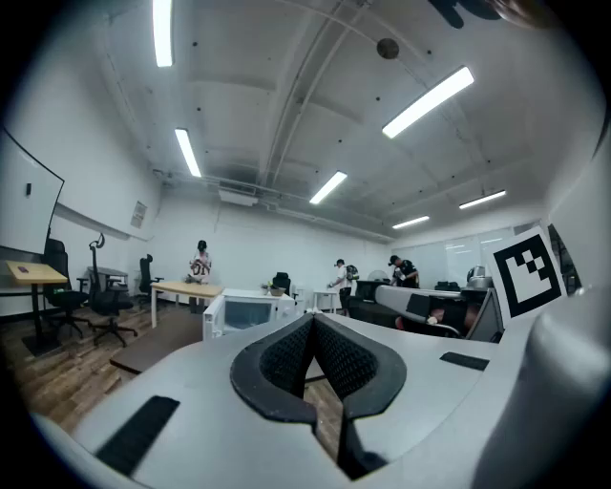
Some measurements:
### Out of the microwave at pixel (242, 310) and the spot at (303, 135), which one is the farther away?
spot at (303, 135)

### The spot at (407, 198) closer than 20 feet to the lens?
Yes

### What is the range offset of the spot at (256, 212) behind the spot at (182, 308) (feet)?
4.4

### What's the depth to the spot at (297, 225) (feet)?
14.6

